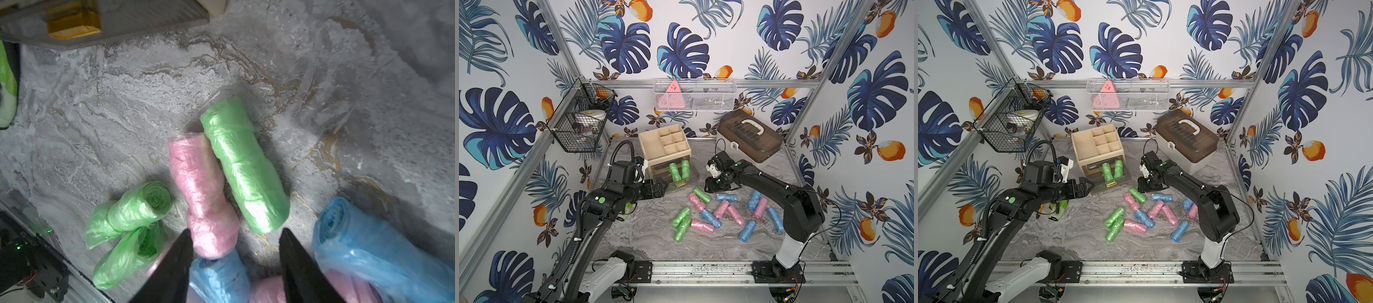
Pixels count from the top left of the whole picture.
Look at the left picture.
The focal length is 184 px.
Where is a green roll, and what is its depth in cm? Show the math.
Location: (245, 164)
Opposite edges: (218, 102), (275, 229)
Size in the image = √((275 - 218)² + (229 - 102)²) = 139 px
Physical size ≈ 9.9 cm
Depth = focal length × physical size / size in the image = 184 × 9.9 / 139 = 13.1 cm
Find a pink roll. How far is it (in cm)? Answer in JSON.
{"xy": [204, 196], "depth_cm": 15.6}
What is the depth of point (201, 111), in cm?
17.6
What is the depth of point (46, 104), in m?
0.248
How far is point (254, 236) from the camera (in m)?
0.181
